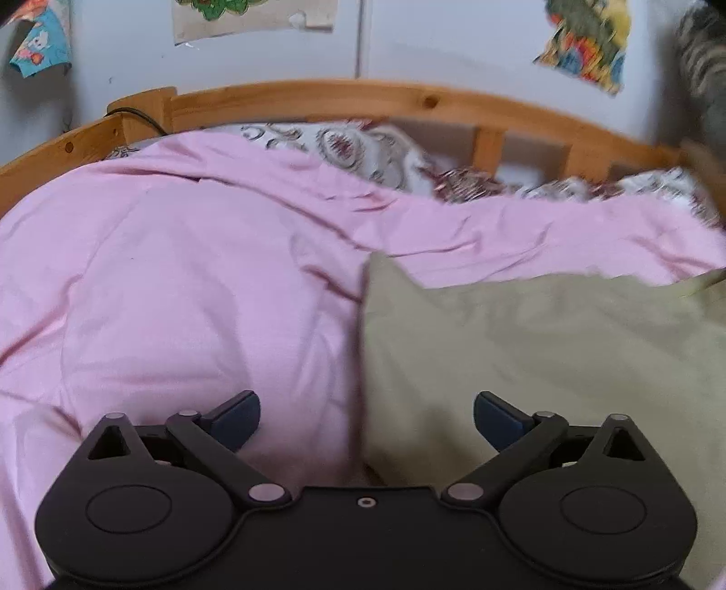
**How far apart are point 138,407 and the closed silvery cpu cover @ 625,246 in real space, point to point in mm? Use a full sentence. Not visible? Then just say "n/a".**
n/a

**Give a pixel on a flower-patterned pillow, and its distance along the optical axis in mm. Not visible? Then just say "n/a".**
354,145, 389mm

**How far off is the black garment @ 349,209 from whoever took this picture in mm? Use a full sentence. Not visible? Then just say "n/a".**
n/a

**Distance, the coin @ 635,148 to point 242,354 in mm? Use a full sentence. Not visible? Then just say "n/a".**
n/a

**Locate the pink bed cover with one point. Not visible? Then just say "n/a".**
181,282

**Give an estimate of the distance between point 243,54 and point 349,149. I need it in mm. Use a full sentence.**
A straight line from point 243,54 to point 349,149 would be 260mm long.

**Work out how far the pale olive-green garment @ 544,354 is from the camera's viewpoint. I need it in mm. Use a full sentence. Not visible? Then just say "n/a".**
From the viewpoint of this photo, the pale olive-green garment @ 544,354 is 239mm away.

